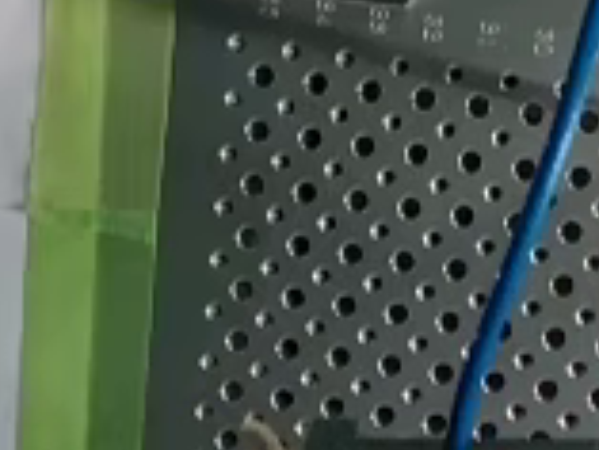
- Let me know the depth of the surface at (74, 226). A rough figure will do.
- 46 cm
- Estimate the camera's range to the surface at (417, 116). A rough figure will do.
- 42 cm
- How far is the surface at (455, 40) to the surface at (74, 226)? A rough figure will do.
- 16 cm
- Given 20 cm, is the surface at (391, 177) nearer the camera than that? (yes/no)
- no
